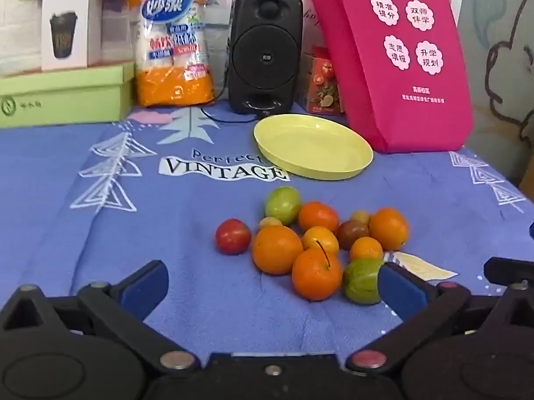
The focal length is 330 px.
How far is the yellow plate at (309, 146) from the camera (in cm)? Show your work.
Physical size: about 19.1 cm
Edges: (254, 131), (370, 162)
Size in pixels = sqrt((370 - 254)^2 + (162 - 131)^2) = 120 px
Depth = focal length * physical size / size in pixels = 330 * 19.1 / 120 = 52.5 cm
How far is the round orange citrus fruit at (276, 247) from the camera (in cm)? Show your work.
Physical size: about 4.6 cm
Edges: (262, 271), (288, 227)
Size in pixels = sqrt((288 - 262)^2 + (271 - 227)^2) = 51 px
Depth = focal length * physical size / size in pixels = 330 * 4.6 / 51 = 29.8 cm
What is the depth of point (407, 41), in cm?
56.1
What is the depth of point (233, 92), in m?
0.608
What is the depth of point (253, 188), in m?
0.411
